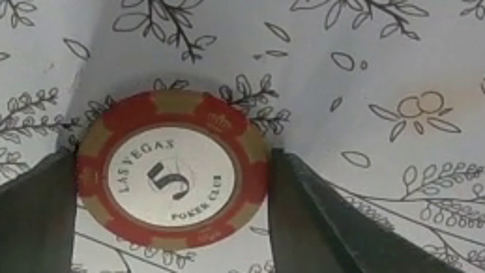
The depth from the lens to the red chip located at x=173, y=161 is 15 cm.
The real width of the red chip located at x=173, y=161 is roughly 4 cm.
